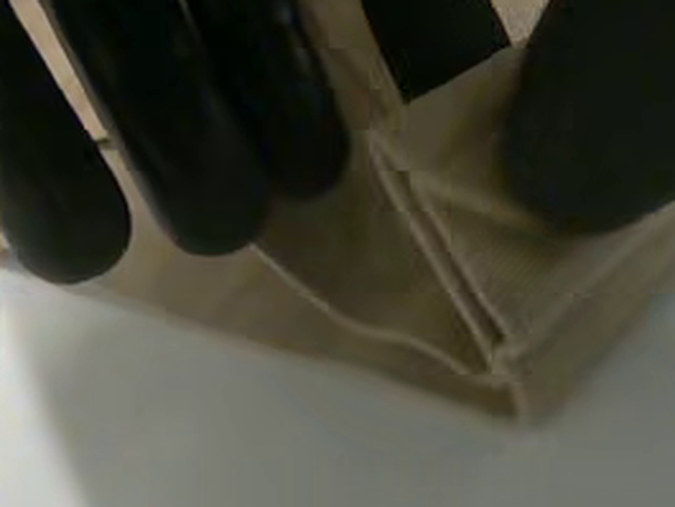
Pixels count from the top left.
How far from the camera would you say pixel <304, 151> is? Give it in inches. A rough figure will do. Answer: Its depth is about 5in.
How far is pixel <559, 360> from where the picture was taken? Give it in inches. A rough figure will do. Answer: About 5in from the camera.
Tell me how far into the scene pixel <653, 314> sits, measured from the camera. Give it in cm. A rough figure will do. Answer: About 13cm.
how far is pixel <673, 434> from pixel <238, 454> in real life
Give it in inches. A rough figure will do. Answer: 2in
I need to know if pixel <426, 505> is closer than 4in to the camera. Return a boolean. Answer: false
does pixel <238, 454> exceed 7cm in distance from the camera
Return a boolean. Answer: true
